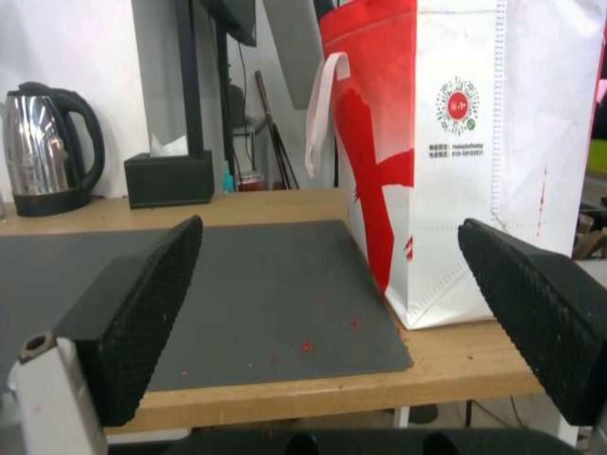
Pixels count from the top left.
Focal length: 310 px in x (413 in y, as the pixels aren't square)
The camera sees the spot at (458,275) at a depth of 0.347m.
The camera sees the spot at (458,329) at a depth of 0.361m.
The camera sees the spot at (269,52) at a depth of 2.765m.
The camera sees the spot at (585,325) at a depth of 0.072m.
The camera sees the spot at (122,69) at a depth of 0.813m.
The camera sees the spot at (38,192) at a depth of 0.738m.
